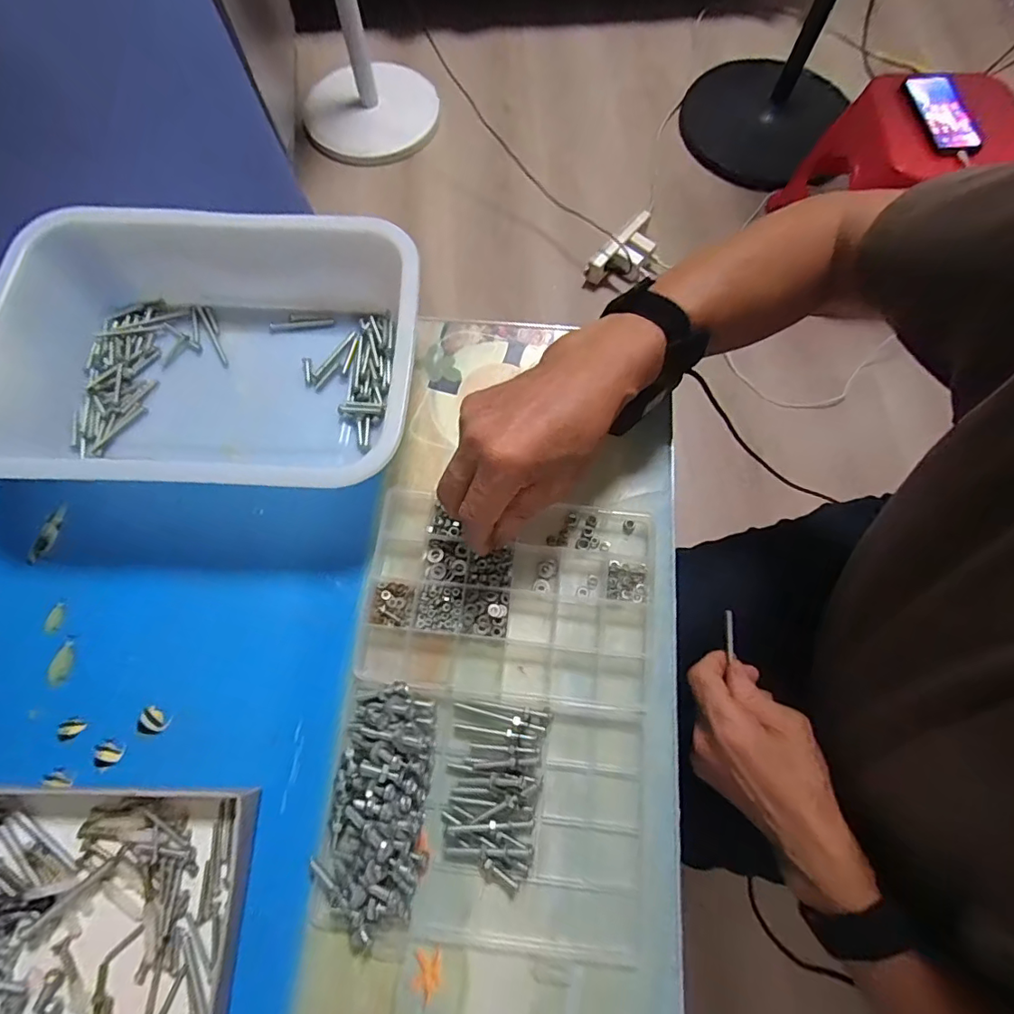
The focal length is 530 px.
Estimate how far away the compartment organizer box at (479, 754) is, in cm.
33.5
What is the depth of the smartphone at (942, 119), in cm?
83.3
